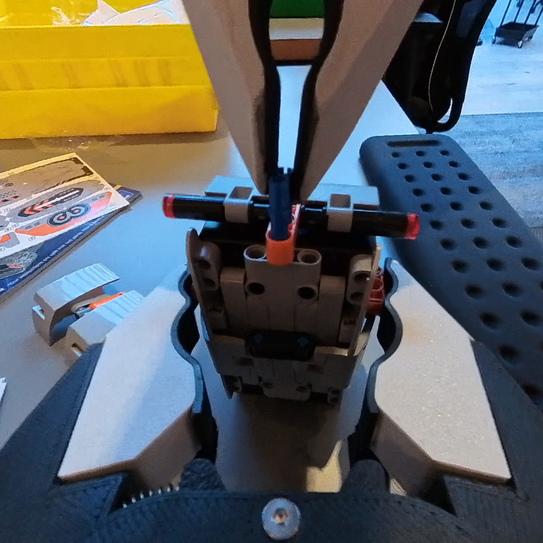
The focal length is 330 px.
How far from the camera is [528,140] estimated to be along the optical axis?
1.797 metres

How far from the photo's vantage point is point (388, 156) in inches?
12.12

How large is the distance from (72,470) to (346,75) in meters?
0.094

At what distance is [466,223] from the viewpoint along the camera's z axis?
240 mm

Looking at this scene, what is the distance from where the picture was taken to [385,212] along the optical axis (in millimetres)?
95

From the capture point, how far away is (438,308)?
9.7 cm

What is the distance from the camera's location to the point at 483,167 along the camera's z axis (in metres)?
1.633

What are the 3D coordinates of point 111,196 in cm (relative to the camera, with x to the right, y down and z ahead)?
(-14.2, -6.6, 31.1)

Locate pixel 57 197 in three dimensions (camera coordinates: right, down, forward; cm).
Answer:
(-19.0, -6.5, 31.3)

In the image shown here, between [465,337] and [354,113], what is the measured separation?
6.5cm

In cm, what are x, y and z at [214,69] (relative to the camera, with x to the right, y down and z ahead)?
(-1.2, -4.4, 7.6)

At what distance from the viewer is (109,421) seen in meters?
0.069

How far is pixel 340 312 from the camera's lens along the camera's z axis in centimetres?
10.4

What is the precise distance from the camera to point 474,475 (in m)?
0.055
